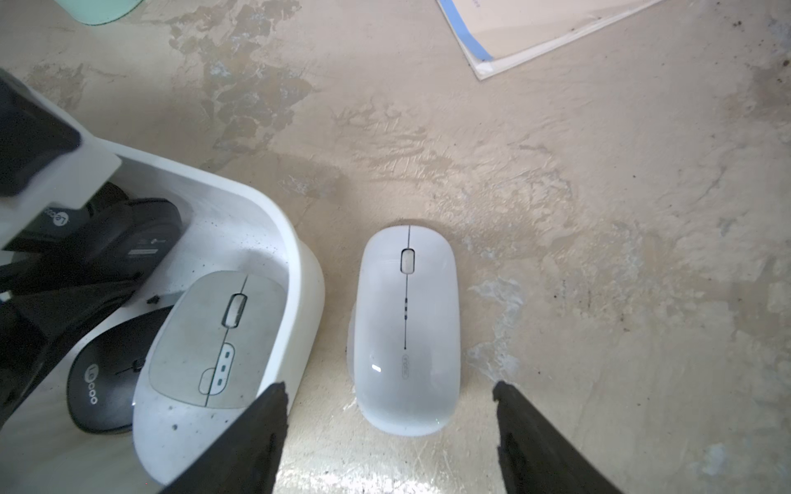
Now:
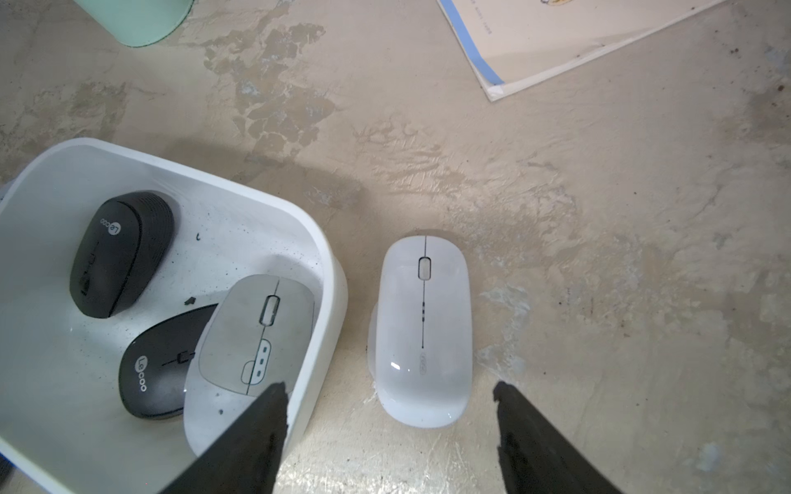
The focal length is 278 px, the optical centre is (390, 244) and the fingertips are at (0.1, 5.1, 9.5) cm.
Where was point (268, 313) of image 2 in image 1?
[232, 314]
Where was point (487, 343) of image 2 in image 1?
[477, 342]
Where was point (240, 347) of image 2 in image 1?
[199, 352]
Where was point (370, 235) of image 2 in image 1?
[350, 226]
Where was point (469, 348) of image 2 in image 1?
[456, 347]
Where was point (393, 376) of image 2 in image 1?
[374, 380]
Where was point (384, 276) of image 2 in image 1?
[363, 270]
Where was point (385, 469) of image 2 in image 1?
[367, 481]
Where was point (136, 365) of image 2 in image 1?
[86, 375]
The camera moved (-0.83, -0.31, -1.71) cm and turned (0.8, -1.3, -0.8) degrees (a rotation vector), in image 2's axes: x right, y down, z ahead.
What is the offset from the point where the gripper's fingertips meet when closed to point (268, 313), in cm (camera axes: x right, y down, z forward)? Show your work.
Same point in image 1: (232, 314)
Lens distortion: small
Corrected for the turn = (232, 314) rotated by (-0.8, 1.3, 0.8) degrees = (239, 315)
Parallax in x = 239 - 268 = -29 px
Pixels from centre = 239 - 390 = -151 px
Depth = (focal length · move right - pixels from centre · move ahead) / parallax = (278 · (-0.83) - (-151) · (-1.71)) / (-29) = (-230.74 - 258.21) / (-29) = -488.95 / (-29) = 16.9 cm
Right of the camera ≈ -7.4 cm
Down from the camera ≈ 3.9 cm
Offset = (right, down, depth) - fingertips = (-7.4, 3.9, 16.9) - (0.1, 5.1, 9.5) = (-7.5, -1.2, 7.4) cm
Is that point where the fingertips would close? no
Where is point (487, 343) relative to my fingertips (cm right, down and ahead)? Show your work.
Same point in image 1: (477, 342)
Lens distortion: small
Corrected for the turn = (477, 342) rotated by (-0.8, 1.3, 0.8) degrees = (483, 348)
Parallax in y = 348 - 343 = 5 px, too small to triangulate
Depth ≈ 18.4 cm
Right of the camera ≈ 6.4 cm
Down from the camera ≈ 6.1 cm
Offset = (right, down, depth) - fingertips = (6.4, 6.1, 18.4) - (0.1, 5.1, 9.5) = (6.3, 1.0, 8.9) cm
Is that point where the fingertips would close? no
